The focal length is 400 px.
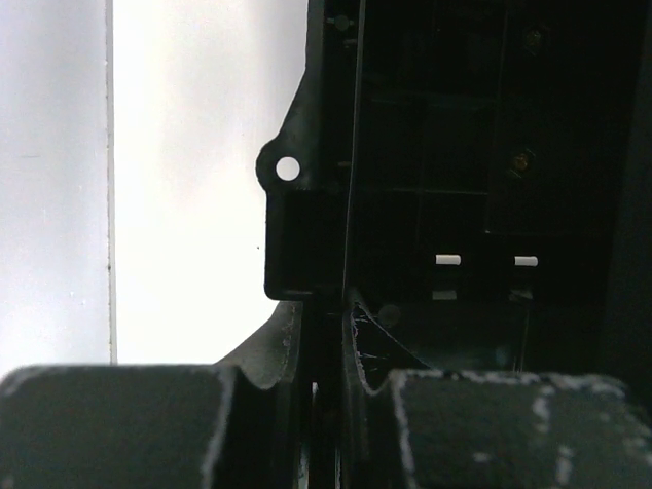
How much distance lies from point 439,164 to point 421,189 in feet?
0.036

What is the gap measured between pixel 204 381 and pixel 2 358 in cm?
43.2

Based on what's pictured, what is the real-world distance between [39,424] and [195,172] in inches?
14.12

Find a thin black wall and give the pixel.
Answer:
(305, 233)

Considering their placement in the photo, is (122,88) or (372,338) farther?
(122,88)

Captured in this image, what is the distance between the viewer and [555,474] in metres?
0.029

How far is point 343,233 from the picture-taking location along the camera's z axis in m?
0.123

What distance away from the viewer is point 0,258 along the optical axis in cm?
33.6

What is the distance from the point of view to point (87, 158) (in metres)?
0.397

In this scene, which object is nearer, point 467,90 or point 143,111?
point 467,90

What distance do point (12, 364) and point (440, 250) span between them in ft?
1.330

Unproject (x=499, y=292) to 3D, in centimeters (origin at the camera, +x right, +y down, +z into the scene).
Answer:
(6.5, 1.8, 15.0)

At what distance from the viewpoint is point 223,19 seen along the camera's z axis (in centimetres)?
33.8

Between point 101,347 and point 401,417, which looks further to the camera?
point 101,347

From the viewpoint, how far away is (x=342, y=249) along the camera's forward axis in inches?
4.84

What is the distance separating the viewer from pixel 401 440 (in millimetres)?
31

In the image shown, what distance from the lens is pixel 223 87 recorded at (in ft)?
1.142

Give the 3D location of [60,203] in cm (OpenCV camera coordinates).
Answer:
(-25.1, -3.8, 37.7)
